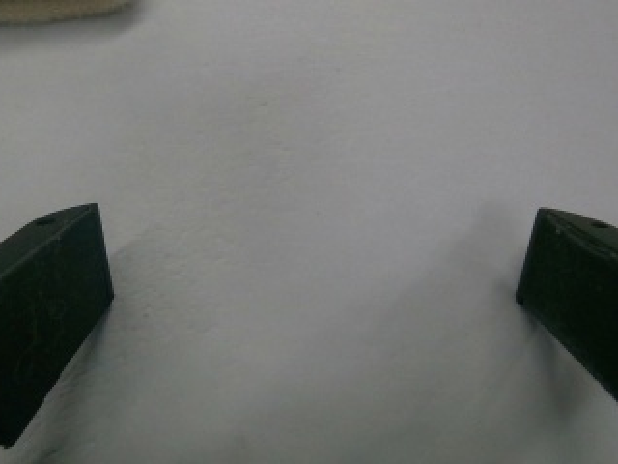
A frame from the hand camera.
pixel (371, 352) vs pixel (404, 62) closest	Pixel (371, 352).
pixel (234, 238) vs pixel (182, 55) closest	Pixel (234, 238).
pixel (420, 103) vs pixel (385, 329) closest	Pixel (385, 329).
